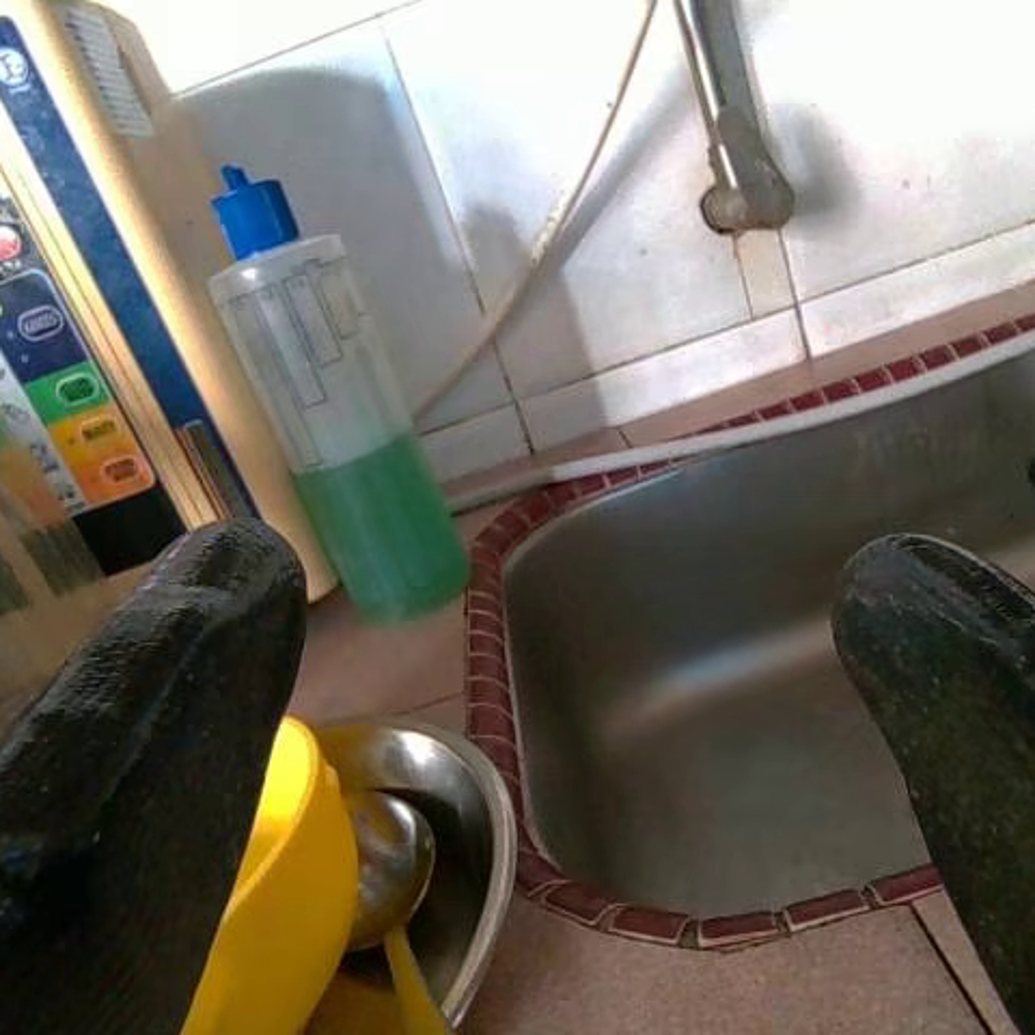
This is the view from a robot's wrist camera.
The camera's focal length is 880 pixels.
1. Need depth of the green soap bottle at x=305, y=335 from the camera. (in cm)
35.7cm
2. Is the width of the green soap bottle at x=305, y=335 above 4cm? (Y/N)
Y
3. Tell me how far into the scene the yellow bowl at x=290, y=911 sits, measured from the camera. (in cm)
17.9cm
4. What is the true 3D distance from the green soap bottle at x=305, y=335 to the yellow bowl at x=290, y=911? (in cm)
23.9cm
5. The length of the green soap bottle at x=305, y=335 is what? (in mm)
206mm
